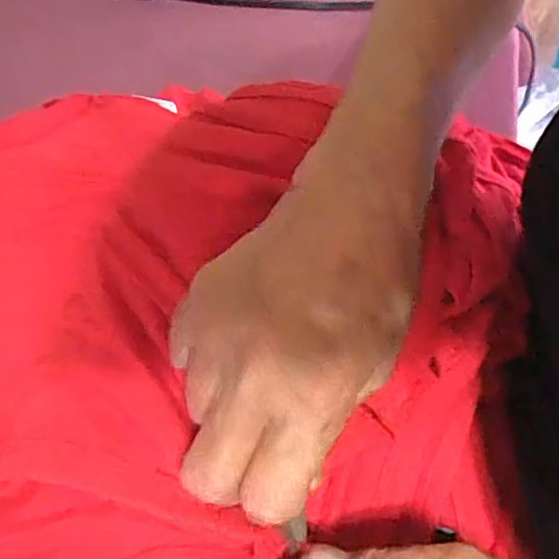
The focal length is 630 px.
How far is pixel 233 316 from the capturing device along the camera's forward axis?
8.96 inches

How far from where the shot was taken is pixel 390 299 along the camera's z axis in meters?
0.228

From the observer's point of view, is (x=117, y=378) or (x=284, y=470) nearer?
(x=284, y=470)

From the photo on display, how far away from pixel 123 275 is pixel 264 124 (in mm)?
97

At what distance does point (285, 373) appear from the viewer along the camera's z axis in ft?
0.702

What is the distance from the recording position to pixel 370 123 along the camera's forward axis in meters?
0.252

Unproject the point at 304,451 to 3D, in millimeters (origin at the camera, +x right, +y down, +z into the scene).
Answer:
(9, 56, 215)

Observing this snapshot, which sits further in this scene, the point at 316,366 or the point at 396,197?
the point at 396,197

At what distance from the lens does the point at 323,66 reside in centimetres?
52.3

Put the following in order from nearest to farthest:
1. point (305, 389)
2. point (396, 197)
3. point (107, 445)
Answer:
point (305, 389)
point (396, 197)
point (107, 445)

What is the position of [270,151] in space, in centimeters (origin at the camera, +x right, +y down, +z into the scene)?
(-0.4, -6.1, 29.7)

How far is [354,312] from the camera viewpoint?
8.74 inches

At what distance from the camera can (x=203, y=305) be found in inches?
9.29

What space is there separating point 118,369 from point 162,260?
4.9 centimetres

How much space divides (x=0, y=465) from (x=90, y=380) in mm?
45

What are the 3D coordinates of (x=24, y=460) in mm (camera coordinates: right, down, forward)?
(-97, 69, 264)

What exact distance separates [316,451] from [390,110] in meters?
0.137

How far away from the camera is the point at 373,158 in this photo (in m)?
0.240

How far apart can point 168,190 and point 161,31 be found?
0.944ft

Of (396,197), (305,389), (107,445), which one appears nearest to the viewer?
(305,389)

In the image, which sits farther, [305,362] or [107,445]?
[107,445]

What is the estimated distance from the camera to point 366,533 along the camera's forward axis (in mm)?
292

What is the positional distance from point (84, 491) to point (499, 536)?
0.654ft
